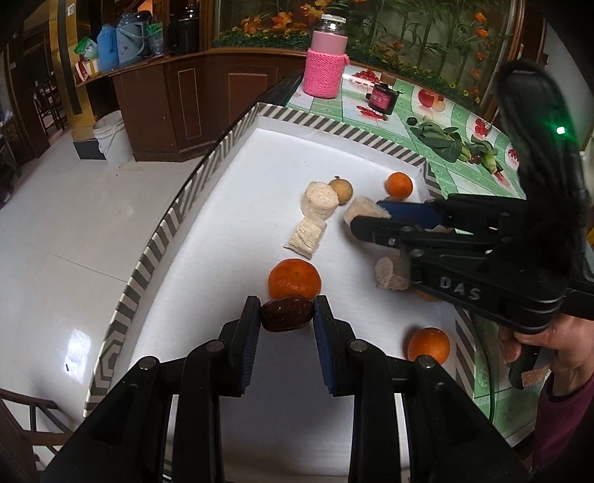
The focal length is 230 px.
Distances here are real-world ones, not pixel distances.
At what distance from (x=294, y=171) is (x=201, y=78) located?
1287 millimetres

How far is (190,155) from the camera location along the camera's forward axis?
138.4 centimetres

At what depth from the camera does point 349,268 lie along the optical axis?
170 mm

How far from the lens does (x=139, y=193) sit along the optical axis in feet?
3.90

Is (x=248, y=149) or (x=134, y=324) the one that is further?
(x=248, y=149)

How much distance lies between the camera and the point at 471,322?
0.391 ft

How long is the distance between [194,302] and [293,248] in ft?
0.26

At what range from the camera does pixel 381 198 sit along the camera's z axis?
0.22m

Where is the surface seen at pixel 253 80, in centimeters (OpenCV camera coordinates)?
(-18.1, -91.6, 104.2)

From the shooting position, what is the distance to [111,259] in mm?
928

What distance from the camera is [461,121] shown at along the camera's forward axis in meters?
0.44

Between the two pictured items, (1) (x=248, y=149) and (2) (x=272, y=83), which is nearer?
(1) (x=248, y=149)

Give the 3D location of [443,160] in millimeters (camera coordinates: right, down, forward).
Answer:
(284, -150, 323)

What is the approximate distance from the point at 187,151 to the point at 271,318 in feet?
5.06

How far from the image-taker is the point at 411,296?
16.2 centimetres

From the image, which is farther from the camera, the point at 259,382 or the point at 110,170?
the point at 110,170

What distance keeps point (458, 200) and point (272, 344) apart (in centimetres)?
16.5
